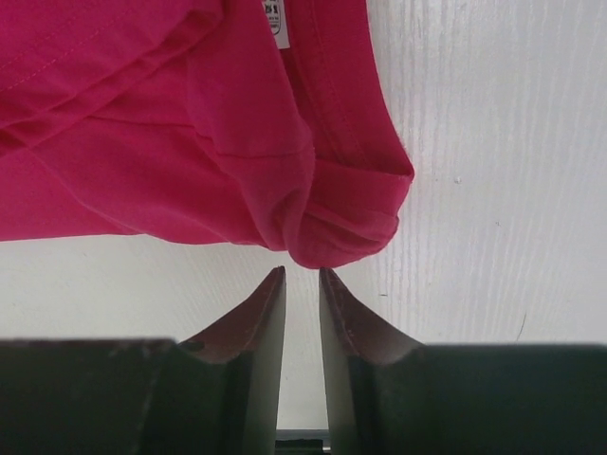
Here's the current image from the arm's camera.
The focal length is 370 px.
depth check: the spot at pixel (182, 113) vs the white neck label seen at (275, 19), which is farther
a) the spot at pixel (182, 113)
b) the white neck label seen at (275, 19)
a
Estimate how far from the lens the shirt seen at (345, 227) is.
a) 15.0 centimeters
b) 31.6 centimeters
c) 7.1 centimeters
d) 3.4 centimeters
a
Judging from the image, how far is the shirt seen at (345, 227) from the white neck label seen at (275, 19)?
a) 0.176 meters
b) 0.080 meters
b
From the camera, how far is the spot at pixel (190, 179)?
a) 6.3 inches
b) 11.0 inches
a
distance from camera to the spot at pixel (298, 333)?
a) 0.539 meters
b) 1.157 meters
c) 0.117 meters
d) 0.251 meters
d
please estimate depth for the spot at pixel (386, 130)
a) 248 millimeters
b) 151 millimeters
b
